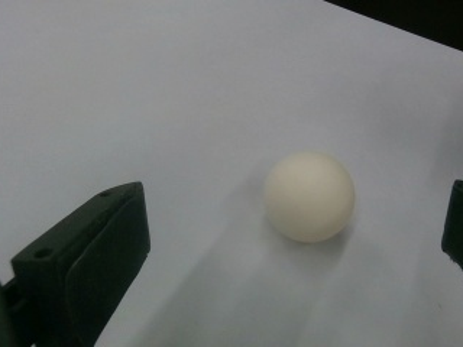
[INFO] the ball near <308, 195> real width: 3.9 cm
